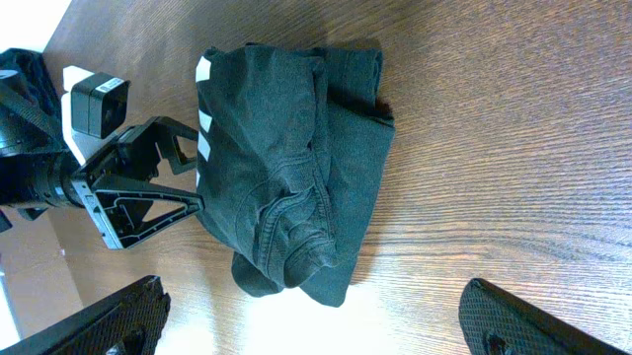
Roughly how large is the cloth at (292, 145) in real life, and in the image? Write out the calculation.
Actual size ≈ 18.3 cm
Endpoints: (287, 286), (297, 52)
Apparent size = √((297 − 287)² + (286 − 52)²) = 234 px
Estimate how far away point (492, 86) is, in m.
0.193
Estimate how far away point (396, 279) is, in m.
0.268
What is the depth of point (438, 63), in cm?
20.7
